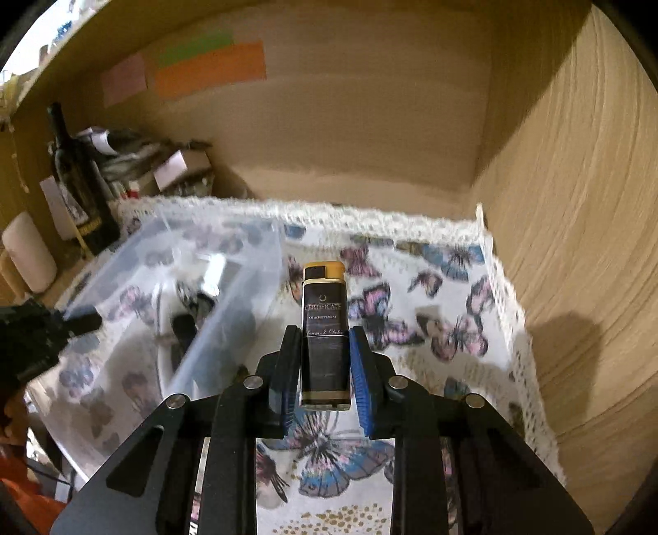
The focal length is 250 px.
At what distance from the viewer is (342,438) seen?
0.515ft

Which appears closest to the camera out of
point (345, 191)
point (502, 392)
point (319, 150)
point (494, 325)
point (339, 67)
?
point (502, 392)

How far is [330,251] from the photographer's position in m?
0.30

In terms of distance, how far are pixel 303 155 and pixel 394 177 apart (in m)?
0.14

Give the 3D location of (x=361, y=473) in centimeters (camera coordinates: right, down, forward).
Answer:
(2.7, 14.0, 13.6)

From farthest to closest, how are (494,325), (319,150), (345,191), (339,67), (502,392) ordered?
(345,191), (319,150), (339,67), (494,325), (502,392)

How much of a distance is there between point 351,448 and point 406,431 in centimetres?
12.7

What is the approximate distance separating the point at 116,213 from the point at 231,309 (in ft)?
1.23

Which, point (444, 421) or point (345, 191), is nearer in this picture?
point (444, 421)

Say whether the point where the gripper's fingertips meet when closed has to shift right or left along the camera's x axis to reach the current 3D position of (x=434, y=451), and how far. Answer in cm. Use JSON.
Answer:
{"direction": "right", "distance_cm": 2.7}

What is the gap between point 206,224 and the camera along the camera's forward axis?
340 mm

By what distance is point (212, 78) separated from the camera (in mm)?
280

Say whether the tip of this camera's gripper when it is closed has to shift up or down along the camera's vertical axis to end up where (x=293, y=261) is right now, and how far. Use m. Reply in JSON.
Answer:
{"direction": "up", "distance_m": 0.050}

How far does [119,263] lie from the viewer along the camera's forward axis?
0.663 feet

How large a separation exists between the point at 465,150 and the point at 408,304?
0.818 feet

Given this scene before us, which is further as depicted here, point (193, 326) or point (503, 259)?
point (503, 259)

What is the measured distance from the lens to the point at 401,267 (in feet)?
0.93

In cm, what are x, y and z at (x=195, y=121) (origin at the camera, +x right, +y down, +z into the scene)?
(-21.4, -25.7, 33.4)

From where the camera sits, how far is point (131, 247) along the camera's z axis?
216 millimetres

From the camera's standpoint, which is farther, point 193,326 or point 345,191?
point 345,191

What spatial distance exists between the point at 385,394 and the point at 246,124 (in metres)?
0.40

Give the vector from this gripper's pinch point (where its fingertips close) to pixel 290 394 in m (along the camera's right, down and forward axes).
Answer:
(-0.012, 0.003, -0.052)

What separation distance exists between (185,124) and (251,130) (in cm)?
13.1

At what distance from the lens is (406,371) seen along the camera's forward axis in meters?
0.20

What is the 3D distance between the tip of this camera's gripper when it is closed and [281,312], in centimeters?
12.0

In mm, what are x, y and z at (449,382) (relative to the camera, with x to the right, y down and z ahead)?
(108, 93, 184)

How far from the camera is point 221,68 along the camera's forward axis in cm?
26.8
